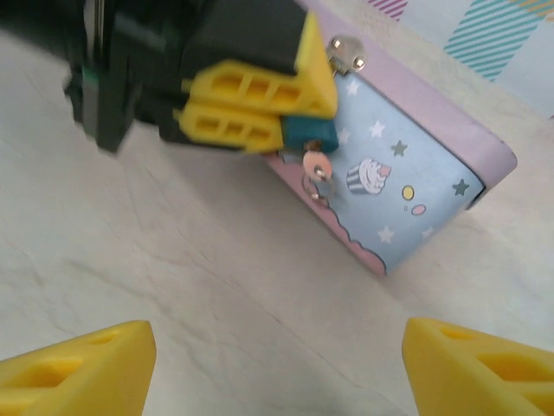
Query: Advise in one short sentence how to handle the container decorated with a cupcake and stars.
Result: Hold its body steady and work the metal clasp gently so that it doesn't tip or get scratched.
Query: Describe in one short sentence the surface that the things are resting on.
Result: They are resting on a pale, beige surface with a marbled pattern.
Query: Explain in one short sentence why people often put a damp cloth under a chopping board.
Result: The damp cloth grips the counter and keeps the board from sliding while they cut.
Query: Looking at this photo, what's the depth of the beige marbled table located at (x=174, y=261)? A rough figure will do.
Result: It's roughly 0.23 metres from the lens.
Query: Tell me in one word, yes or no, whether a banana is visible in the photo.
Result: No
